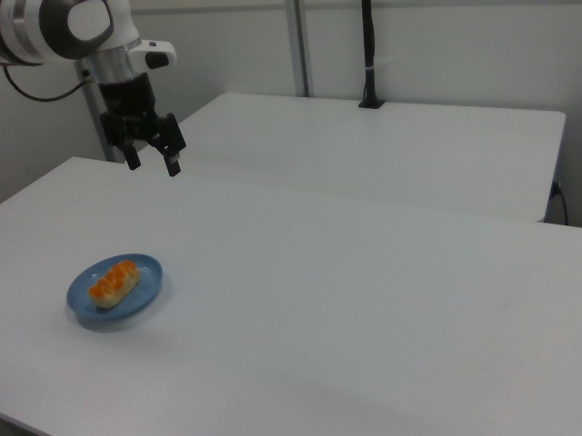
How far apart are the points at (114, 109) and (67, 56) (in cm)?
13.8
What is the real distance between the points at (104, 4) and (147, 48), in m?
0.092
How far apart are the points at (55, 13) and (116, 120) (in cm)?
23.6
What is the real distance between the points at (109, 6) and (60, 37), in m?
0.102
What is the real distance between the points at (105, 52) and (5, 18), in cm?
13.0
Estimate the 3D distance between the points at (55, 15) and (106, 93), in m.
0.162
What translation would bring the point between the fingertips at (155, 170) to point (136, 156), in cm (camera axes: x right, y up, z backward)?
-3.6, 2.5, -1.8
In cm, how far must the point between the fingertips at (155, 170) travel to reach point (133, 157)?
4.8
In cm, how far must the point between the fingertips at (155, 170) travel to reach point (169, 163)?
5.6
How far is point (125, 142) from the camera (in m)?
0.909
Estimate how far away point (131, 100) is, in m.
0.828
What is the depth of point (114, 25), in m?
0.769
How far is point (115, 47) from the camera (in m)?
0.781
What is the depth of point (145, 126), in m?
0.864
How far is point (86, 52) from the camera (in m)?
0.726
